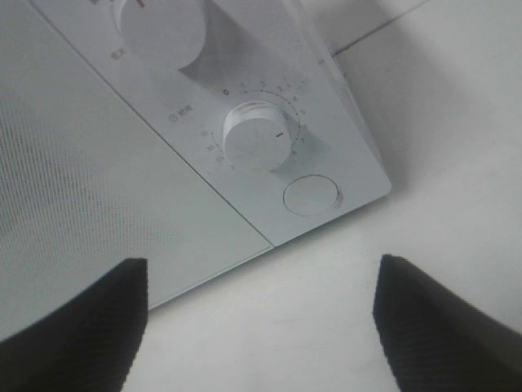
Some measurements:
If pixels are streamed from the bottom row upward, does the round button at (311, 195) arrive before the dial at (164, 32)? yes
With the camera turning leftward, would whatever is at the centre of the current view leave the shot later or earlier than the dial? earlier
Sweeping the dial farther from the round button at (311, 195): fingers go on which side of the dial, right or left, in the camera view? right
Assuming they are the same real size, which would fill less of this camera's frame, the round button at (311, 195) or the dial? the round button
